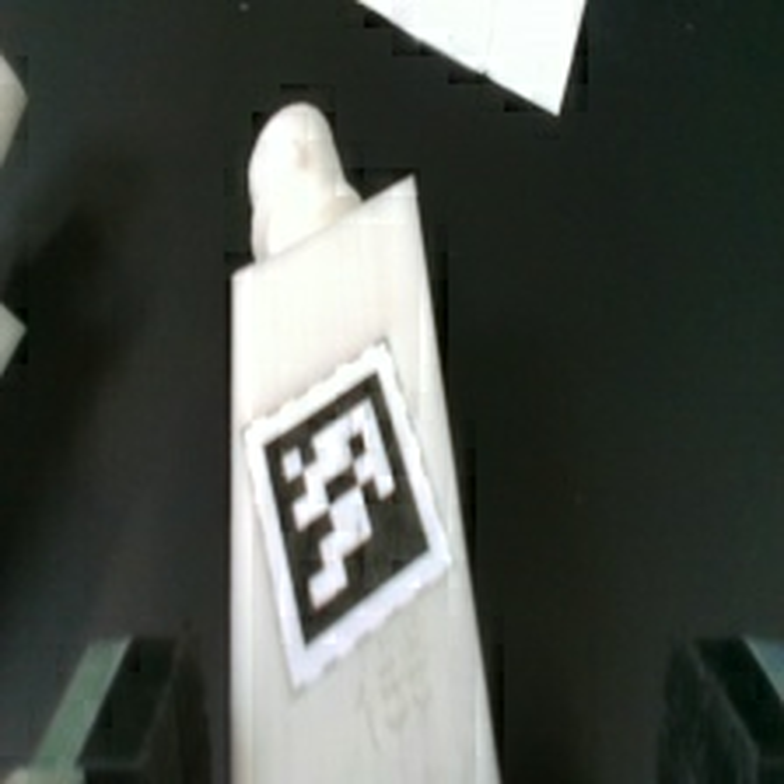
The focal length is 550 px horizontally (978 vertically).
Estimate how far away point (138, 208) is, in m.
0.147
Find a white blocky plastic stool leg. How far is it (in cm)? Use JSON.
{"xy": [355, 642], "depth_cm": 7.8}
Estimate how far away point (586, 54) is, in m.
0.170
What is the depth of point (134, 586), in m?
0.115
